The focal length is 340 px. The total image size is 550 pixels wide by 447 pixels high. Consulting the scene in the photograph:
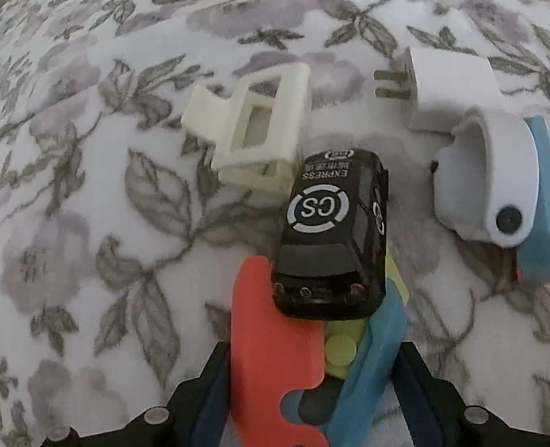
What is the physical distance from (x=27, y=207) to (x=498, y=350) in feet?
0.82

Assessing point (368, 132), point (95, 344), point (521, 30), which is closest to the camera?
point (95, 344)

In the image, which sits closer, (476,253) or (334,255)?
(334,255)

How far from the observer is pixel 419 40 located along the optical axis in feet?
0.57

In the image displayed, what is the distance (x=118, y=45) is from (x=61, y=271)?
0.15 metres

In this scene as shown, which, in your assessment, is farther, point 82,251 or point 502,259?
point 82,251

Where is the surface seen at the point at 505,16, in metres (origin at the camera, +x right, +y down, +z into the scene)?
(0.163, -0.163, 0.179)

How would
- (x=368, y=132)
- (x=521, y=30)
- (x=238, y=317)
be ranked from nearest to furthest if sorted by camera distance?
(x=238, y=317), (x=368, y=132), (x=521, y=30)

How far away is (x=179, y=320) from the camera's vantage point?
129 millimetres

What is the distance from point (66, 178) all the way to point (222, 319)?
0.401 ft

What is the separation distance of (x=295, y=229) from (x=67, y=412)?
0.442 feet

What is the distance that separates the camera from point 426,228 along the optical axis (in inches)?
5.14

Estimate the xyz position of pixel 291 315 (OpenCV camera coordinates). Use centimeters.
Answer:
(0.5, 2.7, 9.7)

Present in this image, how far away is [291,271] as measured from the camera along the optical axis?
0.09 metres

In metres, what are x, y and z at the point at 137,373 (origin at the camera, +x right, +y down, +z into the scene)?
(-0.058, 0.059, 0.123)

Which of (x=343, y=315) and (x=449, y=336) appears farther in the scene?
(x=449, y=336)

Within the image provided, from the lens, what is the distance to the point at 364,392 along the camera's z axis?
94mm

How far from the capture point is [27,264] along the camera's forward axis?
150 mm

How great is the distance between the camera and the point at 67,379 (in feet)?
0.41

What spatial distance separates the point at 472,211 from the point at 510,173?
29 mm

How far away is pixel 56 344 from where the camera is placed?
13.2cm

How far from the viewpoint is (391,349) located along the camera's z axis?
0.10 m

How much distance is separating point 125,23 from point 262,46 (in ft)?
0.43
